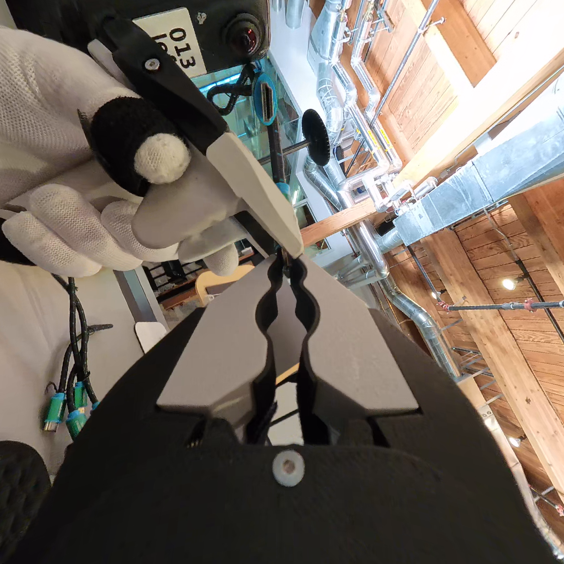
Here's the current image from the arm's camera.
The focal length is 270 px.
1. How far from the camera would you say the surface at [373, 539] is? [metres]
0.041 metres.
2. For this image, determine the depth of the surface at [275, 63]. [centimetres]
342.7 centimetres.
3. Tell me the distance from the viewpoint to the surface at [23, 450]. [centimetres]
26.8 centimetres.
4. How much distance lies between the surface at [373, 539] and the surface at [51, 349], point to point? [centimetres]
47.6 centimetres.
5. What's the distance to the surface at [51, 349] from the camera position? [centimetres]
37.8 centimetres.
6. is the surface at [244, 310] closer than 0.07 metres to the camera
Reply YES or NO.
NO.
